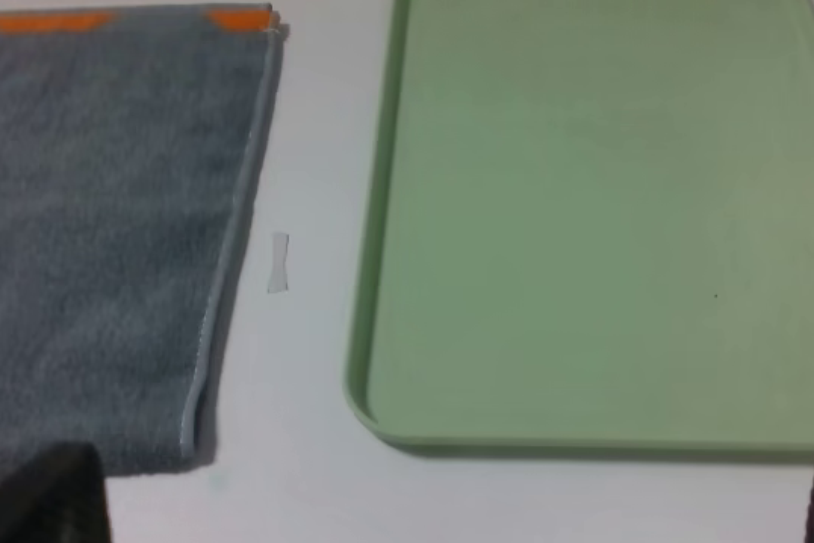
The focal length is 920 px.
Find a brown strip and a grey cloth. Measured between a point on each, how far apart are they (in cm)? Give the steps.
Brown strip: pixel (236, 20), depth: about 60.4 cm
Grey cloth: pixel (102, 148), depth: about 53.4 cm
Gap across the image: about 11.2 cm
Depth gap = 60.4 - 53.4 = 7.0 cm
Total distance = sqrt(gap across the image^2 + depth gap^2) = sqrt(11.2^2 + 7.0^2) = 13.2 cm
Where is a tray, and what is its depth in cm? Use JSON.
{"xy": [630, 250], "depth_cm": 47.3}
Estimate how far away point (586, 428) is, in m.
0.410
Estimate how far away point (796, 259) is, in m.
0.463
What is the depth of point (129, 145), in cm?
53.5
